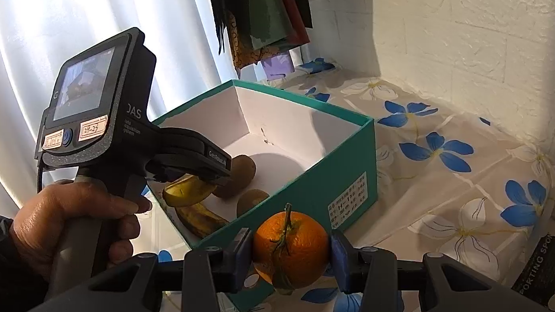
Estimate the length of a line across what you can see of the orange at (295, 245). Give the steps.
Real span ≈ 3.3 cm
Endpoints: (263, 278), (318, 223)
Apparent span = sqrt((318 - 263)^2 + (278 - 223)^2) = 78 px
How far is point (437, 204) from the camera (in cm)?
31.4
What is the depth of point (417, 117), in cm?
45.7
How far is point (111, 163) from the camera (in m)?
0.164
